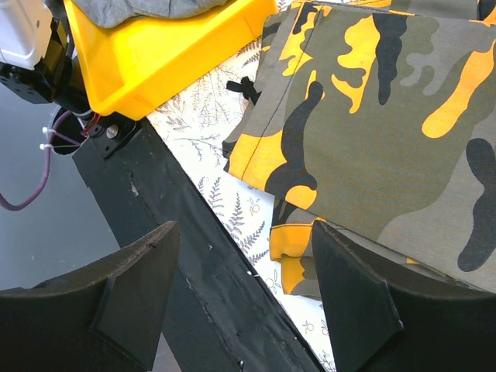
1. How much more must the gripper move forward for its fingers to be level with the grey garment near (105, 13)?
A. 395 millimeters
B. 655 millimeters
A.
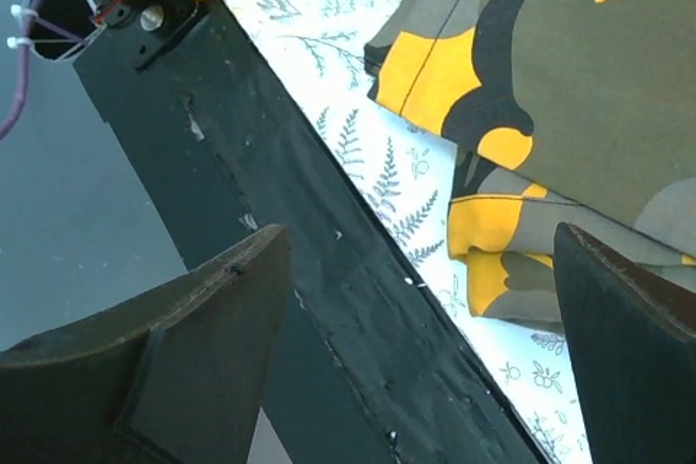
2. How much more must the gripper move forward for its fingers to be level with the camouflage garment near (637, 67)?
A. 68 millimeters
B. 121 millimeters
B.
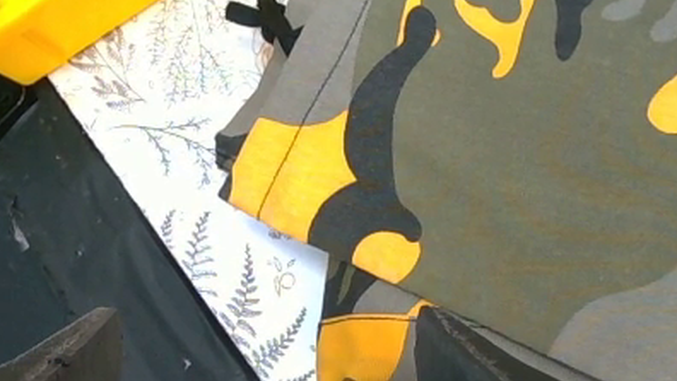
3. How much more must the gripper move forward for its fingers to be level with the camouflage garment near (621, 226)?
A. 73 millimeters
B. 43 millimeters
A.
